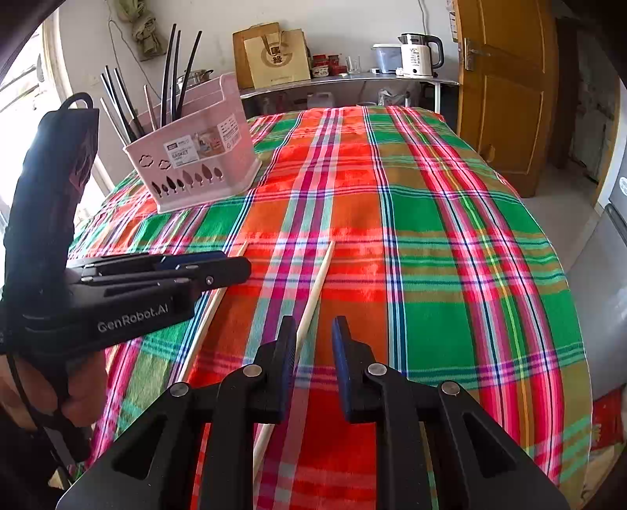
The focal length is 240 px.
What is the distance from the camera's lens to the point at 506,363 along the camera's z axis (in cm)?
9.7

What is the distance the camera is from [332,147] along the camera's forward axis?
30.5cm

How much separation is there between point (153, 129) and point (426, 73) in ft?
3.685

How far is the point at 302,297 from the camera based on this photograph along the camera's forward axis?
0.155 meters

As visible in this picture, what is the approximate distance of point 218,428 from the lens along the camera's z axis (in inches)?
1.97

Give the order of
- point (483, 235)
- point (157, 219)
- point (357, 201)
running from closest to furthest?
1. point (483, 235)
2. point (357, 201)
3. point (157, 219)

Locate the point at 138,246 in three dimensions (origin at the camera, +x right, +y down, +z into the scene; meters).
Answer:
(-0.207, -0.020, 0.235)

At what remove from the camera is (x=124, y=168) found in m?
1.053

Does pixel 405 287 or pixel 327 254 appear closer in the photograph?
pixel 405 287

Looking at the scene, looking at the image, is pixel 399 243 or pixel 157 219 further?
pixel 157 219

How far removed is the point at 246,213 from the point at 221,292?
0.310 feet

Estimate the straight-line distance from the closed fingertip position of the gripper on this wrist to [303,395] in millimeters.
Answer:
37

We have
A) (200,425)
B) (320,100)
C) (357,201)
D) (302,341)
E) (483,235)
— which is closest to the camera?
(200,425)

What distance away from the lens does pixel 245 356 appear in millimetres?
134

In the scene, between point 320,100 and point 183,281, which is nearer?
point 183,281

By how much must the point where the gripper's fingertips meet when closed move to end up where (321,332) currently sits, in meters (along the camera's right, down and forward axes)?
(0.004, 0.003, 0.008)

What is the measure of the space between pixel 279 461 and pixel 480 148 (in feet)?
4.915

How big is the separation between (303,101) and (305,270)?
4.735 ft

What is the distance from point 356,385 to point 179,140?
26.9cm

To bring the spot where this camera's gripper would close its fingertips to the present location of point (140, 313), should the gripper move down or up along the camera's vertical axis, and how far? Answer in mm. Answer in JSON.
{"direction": "up", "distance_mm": 17}

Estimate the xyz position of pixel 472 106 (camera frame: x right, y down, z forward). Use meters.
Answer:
(0.806, -0.786, 0.812)

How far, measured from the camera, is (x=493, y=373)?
9.7 cm

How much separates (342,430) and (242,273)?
0.375ft

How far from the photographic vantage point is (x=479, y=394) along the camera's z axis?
0.092 m

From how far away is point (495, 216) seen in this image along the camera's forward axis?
0.166m

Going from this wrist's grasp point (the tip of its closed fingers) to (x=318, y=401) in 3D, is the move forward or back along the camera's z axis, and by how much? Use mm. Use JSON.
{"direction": "back", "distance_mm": 19}

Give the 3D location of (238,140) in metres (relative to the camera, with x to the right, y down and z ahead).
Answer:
(-0.085, -0.142, 0.244)
